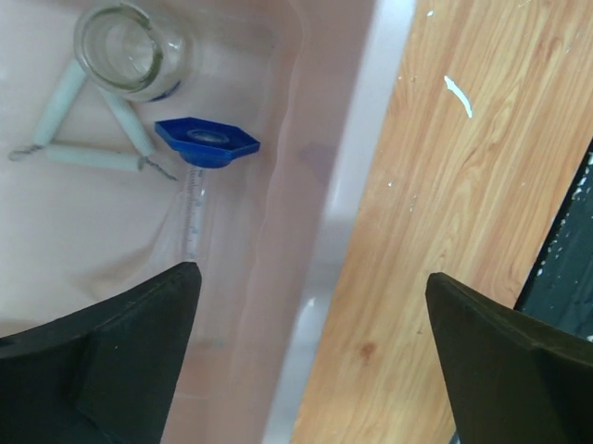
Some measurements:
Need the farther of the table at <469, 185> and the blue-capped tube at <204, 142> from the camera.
the table
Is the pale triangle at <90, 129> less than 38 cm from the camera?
yes
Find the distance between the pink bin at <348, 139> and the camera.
11.6 cm
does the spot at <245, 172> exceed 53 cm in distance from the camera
no
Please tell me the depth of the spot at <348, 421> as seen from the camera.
36.0 cm
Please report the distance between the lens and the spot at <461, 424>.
11.0 cm
